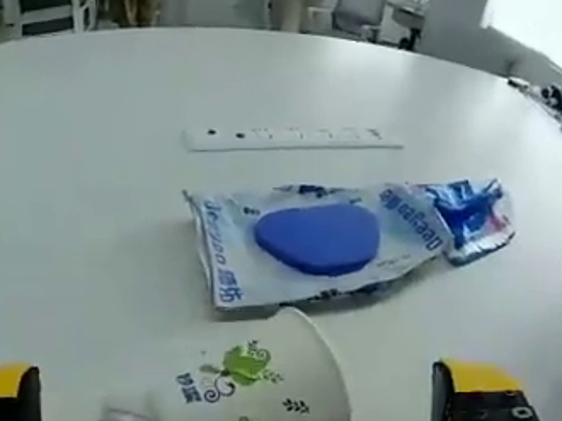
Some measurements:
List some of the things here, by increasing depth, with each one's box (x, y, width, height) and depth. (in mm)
blue and white wipes package: [184, 184, 271, 126]; 251 mm
white power strip: [184, 128, 220, 24]; 402 mm

